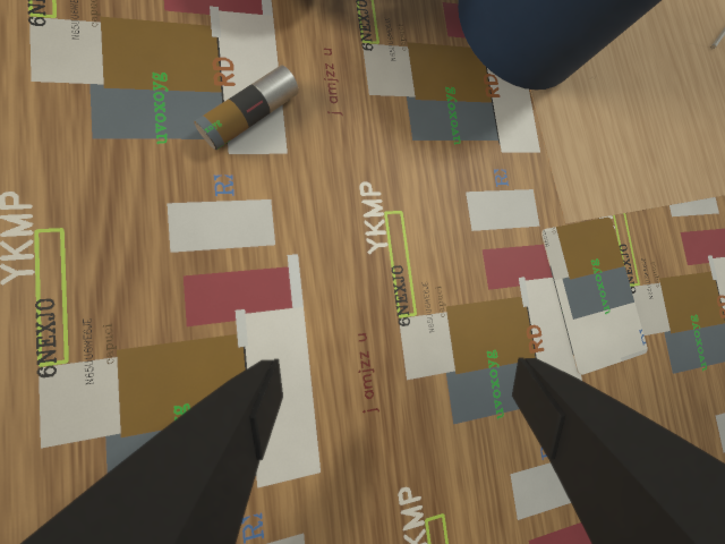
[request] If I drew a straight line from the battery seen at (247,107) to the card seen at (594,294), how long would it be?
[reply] 8.5 inches
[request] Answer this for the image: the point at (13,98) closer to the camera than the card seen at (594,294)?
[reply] yes
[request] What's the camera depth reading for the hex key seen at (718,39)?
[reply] 10.2 inches
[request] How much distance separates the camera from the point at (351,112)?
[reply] 7.1 inches
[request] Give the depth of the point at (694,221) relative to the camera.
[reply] 9.1 inches
